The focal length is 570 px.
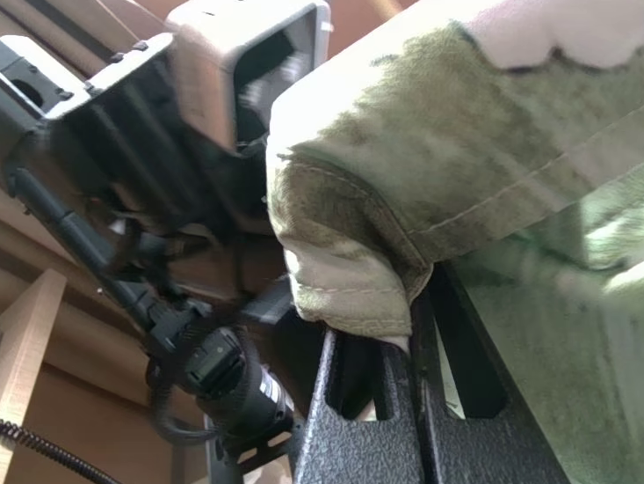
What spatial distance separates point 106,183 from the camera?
0.234 metres

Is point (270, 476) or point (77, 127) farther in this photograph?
point (270, 476)

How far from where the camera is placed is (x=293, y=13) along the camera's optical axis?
0.167 meters

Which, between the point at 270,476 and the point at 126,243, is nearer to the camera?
the point at 126,243

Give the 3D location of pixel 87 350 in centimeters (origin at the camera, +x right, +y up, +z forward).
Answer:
(-70.7, -33.0, 173.3)

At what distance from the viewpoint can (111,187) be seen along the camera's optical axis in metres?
0.236

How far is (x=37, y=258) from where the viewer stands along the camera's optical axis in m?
1.576

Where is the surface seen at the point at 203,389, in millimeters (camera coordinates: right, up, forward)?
(-135, -169, 648)

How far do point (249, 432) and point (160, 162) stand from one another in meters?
0.542

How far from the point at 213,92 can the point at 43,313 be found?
137.4cm

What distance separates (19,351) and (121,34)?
0.736 meters

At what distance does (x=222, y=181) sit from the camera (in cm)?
21.3

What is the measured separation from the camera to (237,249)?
231 mm

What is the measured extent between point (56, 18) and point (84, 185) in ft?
4.119

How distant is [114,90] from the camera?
21.6 cm

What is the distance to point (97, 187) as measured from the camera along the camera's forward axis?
0.234m

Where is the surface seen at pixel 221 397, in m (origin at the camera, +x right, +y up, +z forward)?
(-0.115, -0.180, 0.655)

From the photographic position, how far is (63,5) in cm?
128.1

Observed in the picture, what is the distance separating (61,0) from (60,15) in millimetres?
31

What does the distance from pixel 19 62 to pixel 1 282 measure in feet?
4.727
